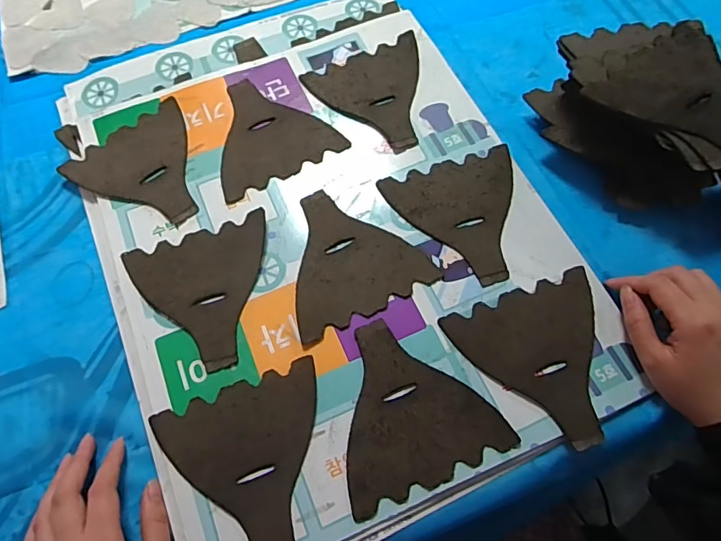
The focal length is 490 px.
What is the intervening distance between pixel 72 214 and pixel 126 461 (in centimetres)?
24.5

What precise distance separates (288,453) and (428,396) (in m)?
0.116

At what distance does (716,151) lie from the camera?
1.326ft

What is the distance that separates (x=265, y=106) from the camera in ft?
1.677

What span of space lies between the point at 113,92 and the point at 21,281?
0.221 m

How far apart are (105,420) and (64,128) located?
31.4 centimetres

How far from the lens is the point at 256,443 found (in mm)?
376

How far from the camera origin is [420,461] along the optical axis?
0.368m

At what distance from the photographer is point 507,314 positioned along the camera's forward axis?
1.357 feet

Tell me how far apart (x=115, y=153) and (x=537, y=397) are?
45.4 centimetres

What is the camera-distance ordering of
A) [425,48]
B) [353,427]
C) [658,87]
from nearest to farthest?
1. [353,427]
2. [658,87]
3. [425,48]

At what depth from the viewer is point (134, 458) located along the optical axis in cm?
38.4

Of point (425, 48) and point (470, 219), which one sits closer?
point (470, 219)

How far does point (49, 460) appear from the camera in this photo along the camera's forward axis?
380 mm

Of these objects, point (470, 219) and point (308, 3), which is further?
point (308, 3)

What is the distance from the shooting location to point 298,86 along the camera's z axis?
520 mm

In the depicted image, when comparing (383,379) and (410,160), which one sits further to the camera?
(410,160)

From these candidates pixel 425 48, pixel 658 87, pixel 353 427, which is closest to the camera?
pixel 353 427

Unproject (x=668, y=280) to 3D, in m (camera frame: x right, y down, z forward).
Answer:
(0.243, 0.008, 0.387)

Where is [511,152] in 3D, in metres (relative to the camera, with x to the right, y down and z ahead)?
(0.150, -0.118, 0.488)

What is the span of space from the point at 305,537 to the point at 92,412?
0.200 m

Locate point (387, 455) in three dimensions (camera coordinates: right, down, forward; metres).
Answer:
(0.020, 0.140, 0.369)

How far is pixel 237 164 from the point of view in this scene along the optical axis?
1.585 feet
